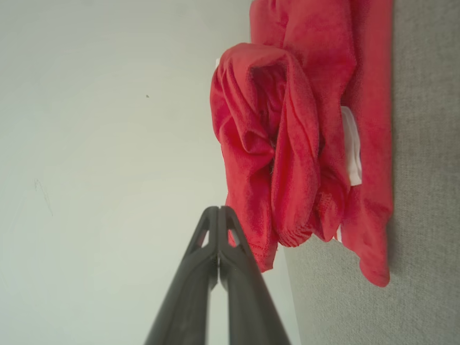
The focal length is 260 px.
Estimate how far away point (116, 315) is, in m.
0.670
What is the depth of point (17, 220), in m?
0.577
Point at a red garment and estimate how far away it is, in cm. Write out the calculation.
Pixel: (313, 60)
Edge pixels: (220, 142), (390, 141)
Size in the image = √((390 − 220)² + (142 − 141)²) = 170 px
Physical size ≈ 12.8 cm
Distance from the camera = focal length × physical size ÷ size in the image = 260 × 12.8 ÷ 170 = 19.6 cm
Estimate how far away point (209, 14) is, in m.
0.504
